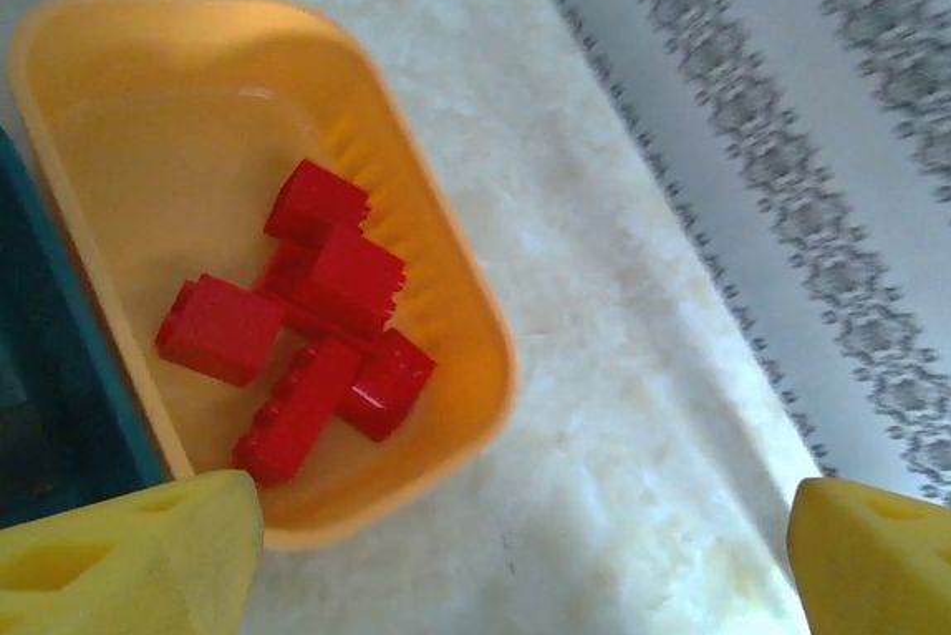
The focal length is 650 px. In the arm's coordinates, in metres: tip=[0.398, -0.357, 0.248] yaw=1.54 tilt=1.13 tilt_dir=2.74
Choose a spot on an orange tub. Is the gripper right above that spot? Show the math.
Orange tub: at (199, 68)
Going straight down, the gripper lands at: (157, 601)
Error right in the picture ≈ -0.051 m (measured parallel to the ground, though from here the point appears right of the landing spot)
Error up in the picture ≈ 0.238 m
Picture right, in the arm's axes = (cos(yaw), sin(yaw)) = (cos(1.54), sin(1.54)) = (0.031, 1.000)
Picture up, in the arm's axes = (-sin(yaw), cos(yaw)) = (-1.000, 0.031)
Move = error right × picture right + error up × picture up = -0.051 × (0.031, 1.000) + 0.238 × (-1.000, 0.031) = (-0.240, -0.044) m
New position = tip + move = (0.398, -0.357) + (-0.240, -0.044) = (0.158, -0.401) m
Distance to move = √((-0.240)² + (-0.044)²) = 0.244 m
Lined up (within 0.02 m)? 0.244 ≥ 0.02, so no
